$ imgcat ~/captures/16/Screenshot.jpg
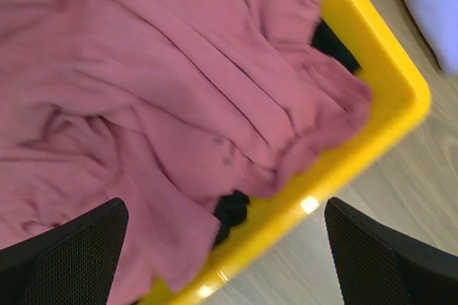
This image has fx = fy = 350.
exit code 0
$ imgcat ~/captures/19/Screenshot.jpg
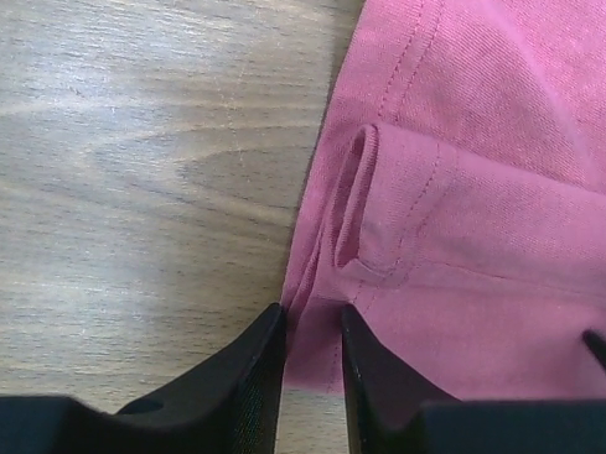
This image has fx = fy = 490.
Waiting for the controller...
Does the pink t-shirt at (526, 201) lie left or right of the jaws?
right
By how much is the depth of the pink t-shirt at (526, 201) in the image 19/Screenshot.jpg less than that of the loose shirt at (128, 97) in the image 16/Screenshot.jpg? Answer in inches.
2
